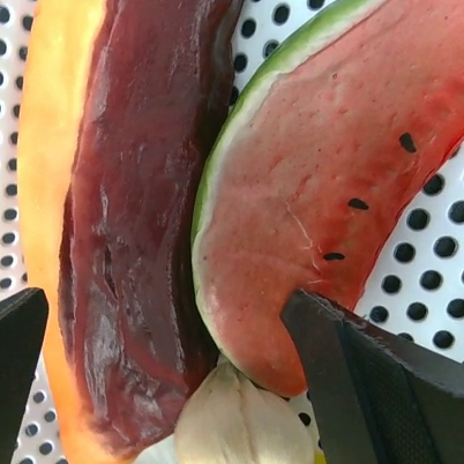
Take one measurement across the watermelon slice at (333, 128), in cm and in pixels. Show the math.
Real size ~ 5.2 cm
Edge pixels: (273, 86), (421, 190)
Size in the image = sqrt((421 - 273)**2 + (190 - 86)**2) = 181 px
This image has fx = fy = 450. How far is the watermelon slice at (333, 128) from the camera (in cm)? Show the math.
Depth = focal length * real size / size in the image = 450 * 5.2 / 181 = 12.9 cm
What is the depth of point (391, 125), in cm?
12.3
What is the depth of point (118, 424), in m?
0.18
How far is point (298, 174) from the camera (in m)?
0.13
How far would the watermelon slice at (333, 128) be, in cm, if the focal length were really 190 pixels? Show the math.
Depth = focal length * real size / size in the image = 190 * 5.2 / 181 = 5.5 cm
